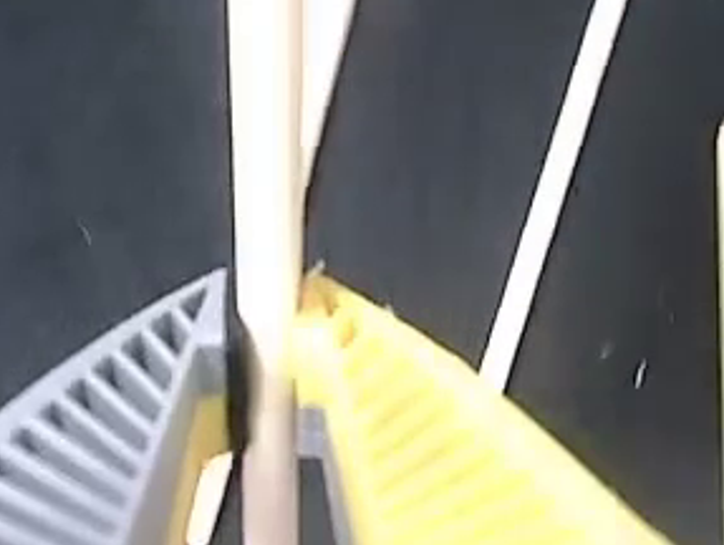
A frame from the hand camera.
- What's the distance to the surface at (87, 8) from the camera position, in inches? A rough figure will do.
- Maybe 10 in.
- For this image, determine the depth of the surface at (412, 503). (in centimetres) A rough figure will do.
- Depth: 10 cm.
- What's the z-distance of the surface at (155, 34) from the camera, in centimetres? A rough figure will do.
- About 25 cm from the camera.
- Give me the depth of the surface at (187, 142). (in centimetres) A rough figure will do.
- The surface at (187, 142) sits about 25 cm away.
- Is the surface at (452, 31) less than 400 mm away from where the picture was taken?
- Yes
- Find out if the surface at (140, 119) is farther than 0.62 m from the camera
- No
